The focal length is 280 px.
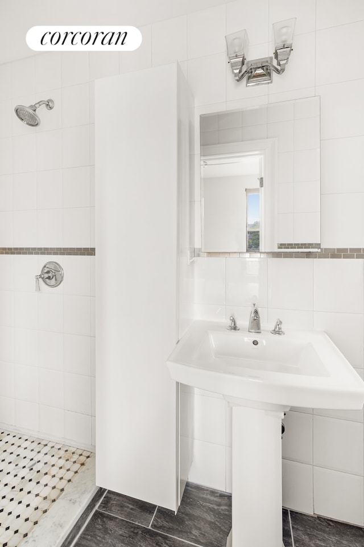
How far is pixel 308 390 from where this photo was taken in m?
0.84

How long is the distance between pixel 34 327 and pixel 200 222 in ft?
4.35

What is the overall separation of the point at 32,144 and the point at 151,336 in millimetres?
1510

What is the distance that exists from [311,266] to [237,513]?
1081mm

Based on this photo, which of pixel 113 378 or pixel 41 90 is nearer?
pixel 113 378

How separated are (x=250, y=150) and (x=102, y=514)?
6.27 feet

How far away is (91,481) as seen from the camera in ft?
5.04

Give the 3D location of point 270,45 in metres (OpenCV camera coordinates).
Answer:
(0.43, -1.10, 1.38)

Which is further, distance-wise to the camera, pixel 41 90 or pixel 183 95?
pixel 41 90

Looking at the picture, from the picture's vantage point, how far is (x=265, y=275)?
1.43m

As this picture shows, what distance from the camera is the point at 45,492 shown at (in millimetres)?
1475

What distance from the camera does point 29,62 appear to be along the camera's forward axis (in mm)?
1848

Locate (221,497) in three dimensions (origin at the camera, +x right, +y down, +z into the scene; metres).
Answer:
(0.20, 1.16, 1.47)

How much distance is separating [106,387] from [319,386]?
995mm

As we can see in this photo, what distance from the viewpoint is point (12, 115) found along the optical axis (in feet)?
6.29

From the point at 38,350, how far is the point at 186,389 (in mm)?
1120

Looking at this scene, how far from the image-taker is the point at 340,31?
1271 millimetres

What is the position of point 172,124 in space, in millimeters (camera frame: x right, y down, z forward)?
(-44, -650, 1246)

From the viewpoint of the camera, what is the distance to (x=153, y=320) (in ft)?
4.31

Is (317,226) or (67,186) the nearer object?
(317,226)

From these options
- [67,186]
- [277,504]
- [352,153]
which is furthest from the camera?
[67,186]

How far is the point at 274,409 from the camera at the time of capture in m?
0.99

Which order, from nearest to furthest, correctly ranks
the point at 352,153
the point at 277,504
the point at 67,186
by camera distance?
the point at 277,504
the point at 352,153
the point at 67,186
